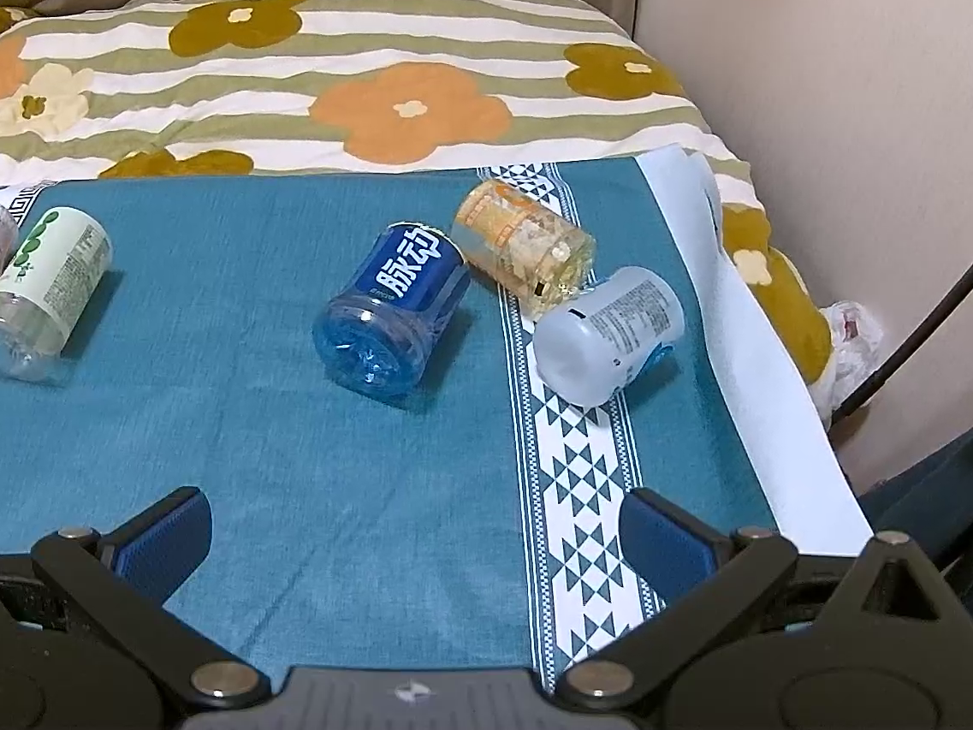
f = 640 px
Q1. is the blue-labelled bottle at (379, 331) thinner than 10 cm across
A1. Yes.

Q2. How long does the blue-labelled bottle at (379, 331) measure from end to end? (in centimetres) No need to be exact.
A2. 10

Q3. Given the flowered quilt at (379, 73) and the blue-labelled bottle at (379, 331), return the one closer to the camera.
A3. blue-labelled bottle

